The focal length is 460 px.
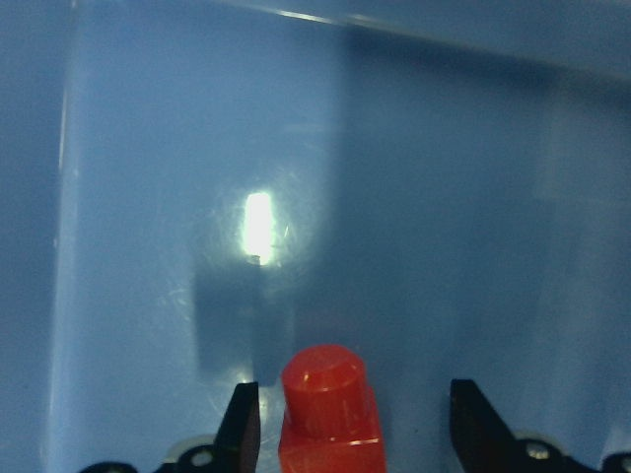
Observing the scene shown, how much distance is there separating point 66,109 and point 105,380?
0.094m

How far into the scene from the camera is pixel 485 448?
121 millimetres

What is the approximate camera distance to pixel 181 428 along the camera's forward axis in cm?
16.8

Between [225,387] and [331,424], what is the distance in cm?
4.9

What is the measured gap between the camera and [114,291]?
0.513 ft

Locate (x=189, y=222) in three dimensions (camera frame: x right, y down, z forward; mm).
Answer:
(-42, -5, 151)

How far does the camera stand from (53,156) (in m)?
0.143

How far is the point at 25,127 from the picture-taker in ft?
0.433

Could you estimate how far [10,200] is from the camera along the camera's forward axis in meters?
0.133

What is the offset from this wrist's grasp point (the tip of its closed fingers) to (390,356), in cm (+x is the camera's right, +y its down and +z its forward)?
(1.3, -1.6, 0.1)

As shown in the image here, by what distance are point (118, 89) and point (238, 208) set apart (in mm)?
52

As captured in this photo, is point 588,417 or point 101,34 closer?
point 101,34

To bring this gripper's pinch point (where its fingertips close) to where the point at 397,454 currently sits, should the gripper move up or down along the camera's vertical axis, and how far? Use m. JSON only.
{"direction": "down", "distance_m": 0.023}

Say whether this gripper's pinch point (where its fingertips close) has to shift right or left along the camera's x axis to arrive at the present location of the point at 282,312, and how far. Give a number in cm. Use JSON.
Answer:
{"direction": "left", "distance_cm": 2.5}

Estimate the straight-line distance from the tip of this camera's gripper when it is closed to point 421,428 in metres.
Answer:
0.029

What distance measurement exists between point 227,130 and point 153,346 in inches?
3.13

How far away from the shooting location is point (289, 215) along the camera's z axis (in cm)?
15.1

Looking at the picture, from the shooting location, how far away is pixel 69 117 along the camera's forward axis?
14.3 centimetres

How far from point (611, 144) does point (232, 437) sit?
0.144 metres

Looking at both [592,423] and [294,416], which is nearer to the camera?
[294,416]

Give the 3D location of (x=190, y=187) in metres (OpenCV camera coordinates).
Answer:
(-0.042, -0.017, 0.149)

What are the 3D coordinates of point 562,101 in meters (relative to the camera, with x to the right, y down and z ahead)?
(0.076, -0.043, 0.142)

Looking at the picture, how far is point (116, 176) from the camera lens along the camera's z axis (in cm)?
14.8
